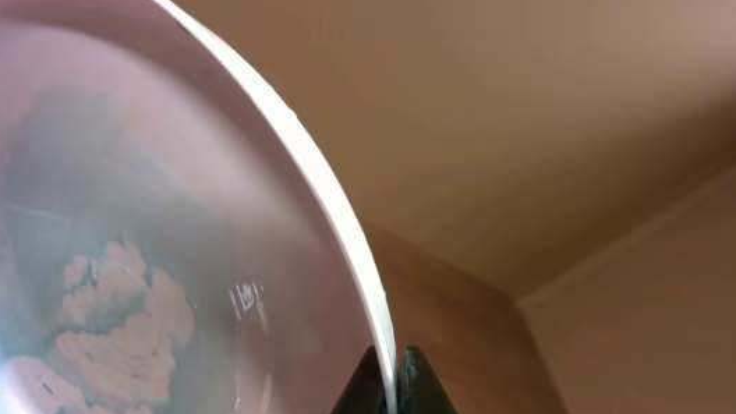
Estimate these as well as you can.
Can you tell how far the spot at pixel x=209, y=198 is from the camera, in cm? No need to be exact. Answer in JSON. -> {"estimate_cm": 11}
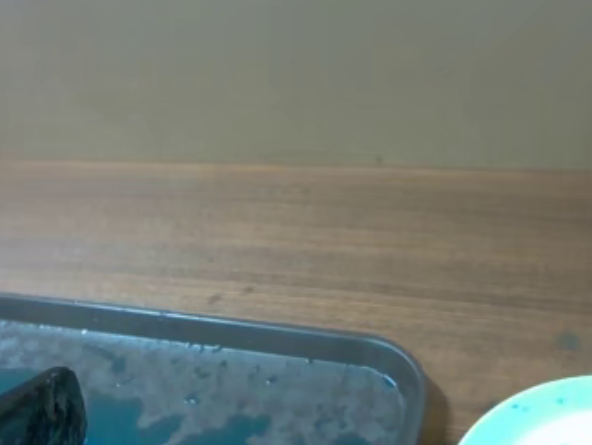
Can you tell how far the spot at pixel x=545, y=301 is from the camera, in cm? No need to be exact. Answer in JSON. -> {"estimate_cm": 40}
